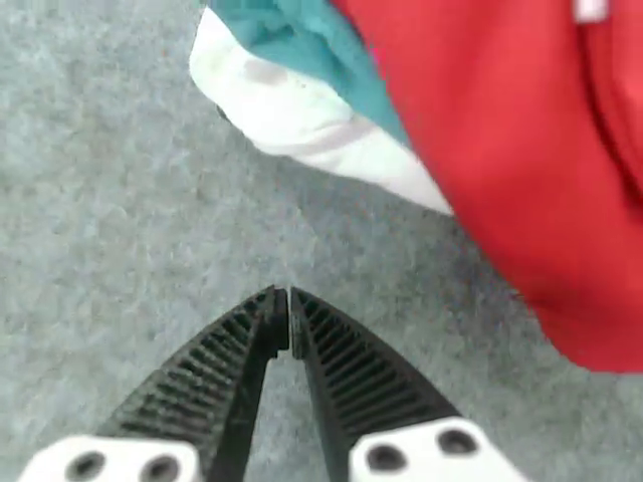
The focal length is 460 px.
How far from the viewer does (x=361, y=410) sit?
88 millimetres

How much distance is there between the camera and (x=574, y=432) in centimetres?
15.5

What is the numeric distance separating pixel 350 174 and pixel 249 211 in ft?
0.121

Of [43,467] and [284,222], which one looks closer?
[43,467]

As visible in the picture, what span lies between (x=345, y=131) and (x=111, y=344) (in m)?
0.094

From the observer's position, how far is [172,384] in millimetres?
92

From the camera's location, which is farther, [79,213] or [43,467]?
[79,213]

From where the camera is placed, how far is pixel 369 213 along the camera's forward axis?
6.20 inches

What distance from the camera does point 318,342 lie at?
11.2cm

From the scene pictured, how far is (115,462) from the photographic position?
0.236 feet

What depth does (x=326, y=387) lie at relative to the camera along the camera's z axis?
0.095 m

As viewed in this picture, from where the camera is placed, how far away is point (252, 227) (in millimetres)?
150

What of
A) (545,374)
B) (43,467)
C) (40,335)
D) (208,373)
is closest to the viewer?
(43,467)

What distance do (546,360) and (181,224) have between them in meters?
0.132

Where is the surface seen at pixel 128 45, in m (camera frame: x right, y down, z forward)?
(-0.064, -0.064, 0.155)

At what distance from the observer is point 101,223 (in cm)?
14.4

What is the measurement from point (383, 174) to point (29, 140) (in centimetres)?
11.2

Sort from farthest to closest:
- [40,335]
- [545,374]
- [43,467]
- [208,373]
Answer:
[545,374] → [40,335] → [208,373] → [43,467]

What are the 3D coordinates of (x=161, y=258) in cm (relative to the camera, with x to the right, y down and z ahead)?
(-4.9, 0.8, 14.4)

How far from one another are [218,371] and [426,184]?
0.255 ft

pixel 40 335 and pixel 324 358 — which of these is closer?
pixel 324 358

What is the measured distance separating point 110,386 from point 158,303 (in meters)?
0.027

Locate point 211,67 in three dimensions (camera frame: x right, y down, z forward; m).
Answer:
(-0.028, -0.044, 0.122)
